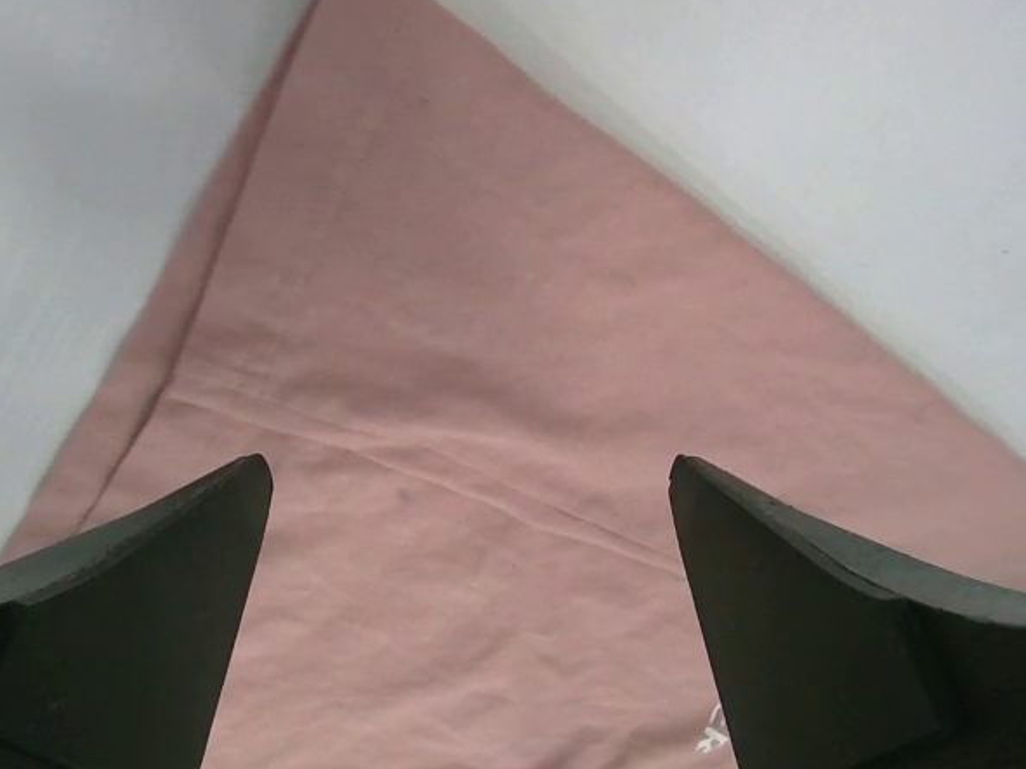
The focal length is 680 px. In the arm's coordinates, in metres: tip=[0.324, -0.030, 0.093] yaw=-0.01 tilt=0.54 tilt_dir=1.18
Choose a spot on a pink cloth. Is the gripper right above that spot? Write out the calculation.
Pink cloth: pixel (433, 297)
Going straight down, the gripper lands at: (405, 343)
Offset right in the image ≈ 0.010 m
Offset up in the image ≈ 0.015 m
Image right, in the arm's axes = (cos(yaw), sin(yaw)) = (cos(-0.01), sin(-0.01)) = (1.000, -0.010)
Image up, in the arm's axes = (-sin(yaw), cos(yaw)) = (0.010, 1.000)
Move = offset right × image right + offset up × image up = 0.010 × (1.000, -0.010) + 0.015 × (0.010, 1.000) = (0.010, 0.015) m
New position = tip + move = (0.324, -0.030) + (0.010, 0.015) = (0.334, -0.015) m
Length of the move = √(0.010² + 0.015²) = 0.018 m
Lined up (within 0.02 m)? 0.018 < 0.02, so yes
